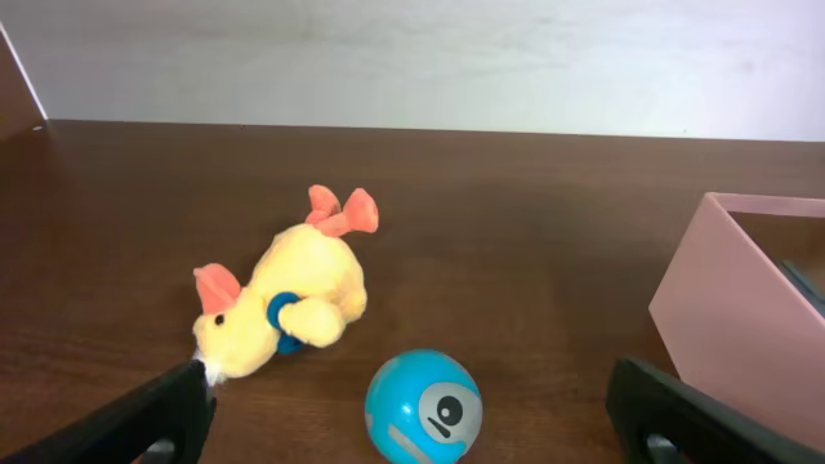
Query: With y measured downward from the top of the image, whose center has the higher y number, the blue ball or the yellow plush duck?
A) the yellow plush duck
B) the blue ball
Result: B)
Query: If detections are sorted by top-left-origin y in descending order, which comes first, the blue ball or the yellow plush duck?
A) the blue ball
B) the yellow plush duck
Result: A)
Query: Gripper shoves the yellow plush duck sideways, camera view: which way does it go, left or right?
A) right
B) left
Result: B)
